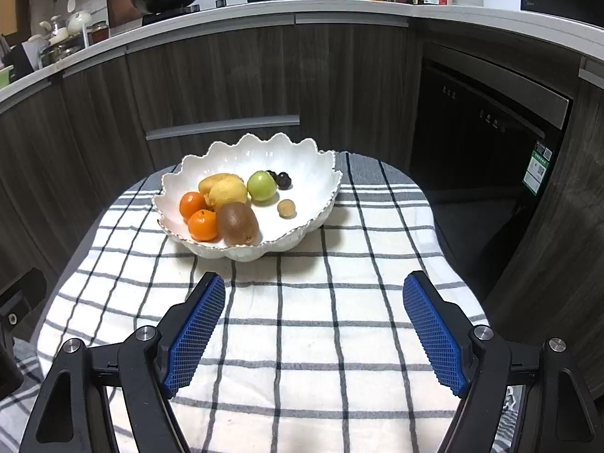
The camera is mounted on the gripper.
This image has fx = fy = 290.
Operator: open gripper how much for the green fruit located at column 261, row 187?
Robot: It's about 4.3cm across.
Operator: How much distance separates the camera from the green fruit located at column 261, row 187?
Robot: Somewhere near 43.0cm.
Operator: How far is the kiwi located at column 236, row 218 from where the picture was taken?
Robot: About 35.5cm.
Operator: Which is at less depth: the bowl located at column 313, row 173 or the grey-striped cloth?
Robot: Going with the grey-striped cloth.
